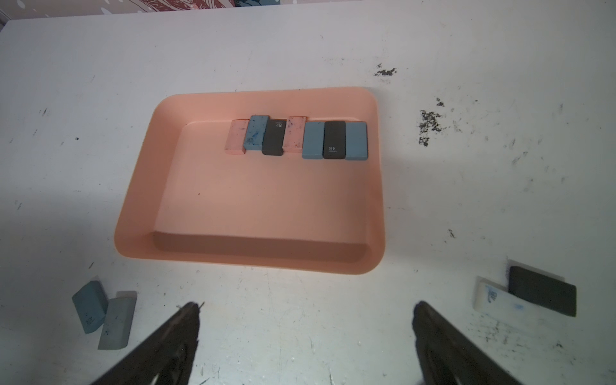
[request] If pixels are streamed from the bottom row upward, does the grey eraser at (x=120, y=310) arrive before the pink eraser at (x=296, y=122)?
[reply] yes
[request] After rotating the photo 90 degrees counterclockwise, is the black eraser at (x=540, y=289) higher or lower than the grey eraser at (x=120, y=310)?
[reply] higher
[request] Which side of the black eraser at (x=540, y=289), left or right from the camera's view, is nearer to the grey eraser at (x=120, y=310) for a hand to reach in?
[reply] left
